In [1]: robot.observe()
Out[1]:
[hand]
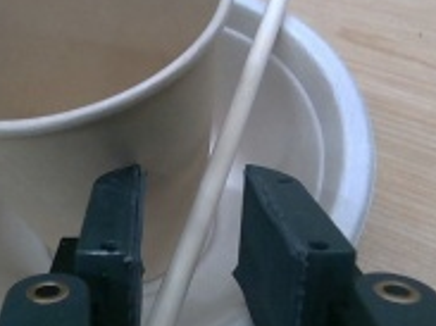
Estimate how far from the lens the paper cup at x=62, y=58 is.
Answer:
around 15 centimeters
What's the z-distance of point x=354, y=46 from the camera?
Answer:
around 21 centimeters
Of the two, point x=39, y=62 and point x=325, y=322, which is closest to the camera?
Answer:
point x=325, y=322
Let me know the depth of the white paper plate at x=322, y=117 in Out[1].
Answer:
around 15 centimeters
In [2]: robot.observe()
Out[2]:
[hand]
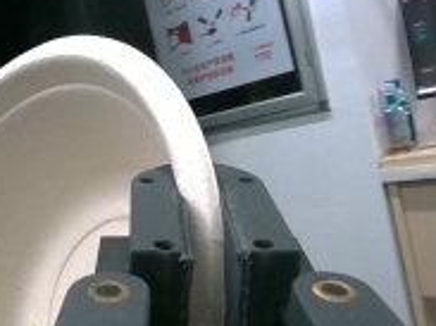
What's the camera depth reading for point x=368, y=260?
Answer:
around 160 centimeters
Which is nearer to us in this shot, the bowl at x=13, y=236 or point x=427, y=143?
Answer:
the bowl at x=13, y=236
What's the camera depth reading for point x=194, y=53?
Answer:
around 174 centimeters
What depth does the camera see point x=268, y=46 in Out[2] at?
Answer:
around 160 centimeters
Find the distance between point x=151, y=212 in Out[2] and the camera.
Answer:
around 9 centimeters
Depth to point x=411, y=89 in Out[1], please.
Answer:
around 20 centimeters
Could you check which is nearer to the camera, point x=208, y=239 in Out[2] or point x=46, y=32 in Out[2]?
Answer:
point x=208, y=239 in Out[2]
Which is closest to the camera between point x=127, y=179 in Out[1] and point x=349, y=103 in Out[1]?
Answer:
point x=127, y=179 in Out[1]
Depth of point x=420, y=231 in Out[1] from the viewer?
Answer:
around 17 centimeters
